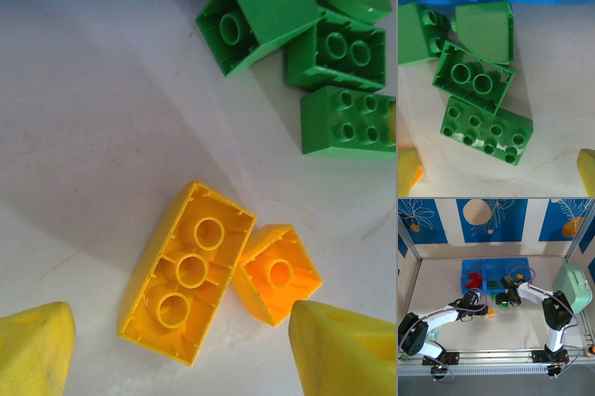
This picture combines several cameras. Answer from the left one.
Q: the depth at the small orange brick located at (275, 276)?
[a] 143mm [b] 214mm
A: a
Q: So how much further back is pixel (319, 117) than pixel (285, 251), then?
[a] 22mm [b] 41mm
A: a
Q: Give me the depth of pixel (294, 282).
[a] 278mm [b] 144mm
A: b
Q: In this picture, how far from the camera is pixel (154, 237)?
[a] 246mm [b] 134mm
A: b
Q: What is the distance between the camera and pixel (328, 70)?
[a] 157mm [b] 270mm
A: a
